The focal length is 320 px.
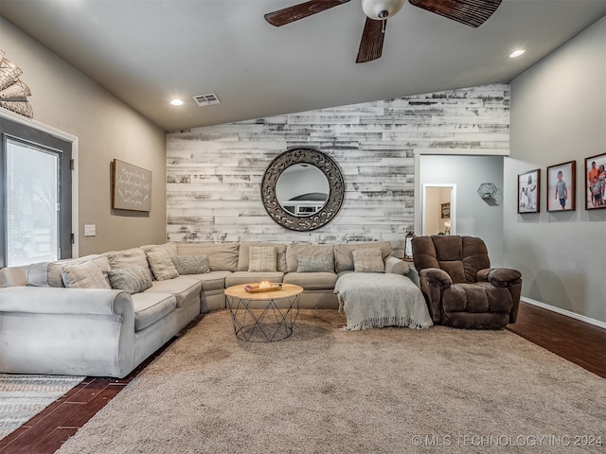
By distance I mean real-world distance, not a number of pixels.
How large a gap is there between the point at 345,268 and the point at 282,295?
6.17 feet

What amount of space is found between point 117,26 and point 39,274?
207 centimetres

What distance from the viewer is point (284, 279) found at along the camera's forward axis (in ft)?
13.5

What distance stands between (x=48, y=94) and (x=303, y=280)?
323cm

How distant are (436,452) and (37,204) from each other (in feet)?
11.4

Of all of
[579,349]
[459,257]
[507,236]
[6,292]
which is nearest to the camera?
[6,292]

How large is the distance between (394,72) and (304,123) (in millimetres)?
1565

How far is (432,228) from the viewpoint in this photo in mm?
7805

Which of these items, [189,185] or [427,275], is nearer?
[427,275]

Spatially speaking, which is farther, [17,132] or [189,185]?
[189,185]

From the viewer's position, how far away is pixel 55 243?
2984 mm

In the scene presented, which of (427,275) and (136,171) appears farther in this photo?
(136,171)

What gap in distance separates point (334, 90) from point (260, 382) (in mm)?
3810

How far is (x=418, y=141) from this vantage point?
5.07 metres

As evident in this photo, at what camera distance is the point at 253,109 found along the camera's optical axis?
4684 mm

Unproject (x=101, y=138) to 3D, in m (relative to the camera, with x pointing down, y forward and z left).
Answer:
(-1.01, 3.62, 2.31)

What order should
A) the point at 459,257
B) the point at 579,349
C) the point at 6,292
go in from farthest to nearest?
the point at 459,257 > the point at 579,349 > the point at 6,292

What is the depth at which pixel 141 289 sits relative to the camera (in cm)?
314

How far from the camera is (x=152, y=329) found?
8.67ft

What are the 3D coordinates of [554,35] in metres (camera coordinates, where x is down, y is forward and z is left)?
(-2.27, 3.75, -2.98)

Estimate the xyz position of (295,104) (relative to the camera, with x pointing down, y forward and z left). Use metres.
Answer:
(-1.84, 4.73, 0.11)

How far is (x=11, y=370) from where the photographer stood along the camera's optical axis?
91.0 inches

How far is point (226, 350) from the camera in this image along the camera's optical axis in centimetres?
277
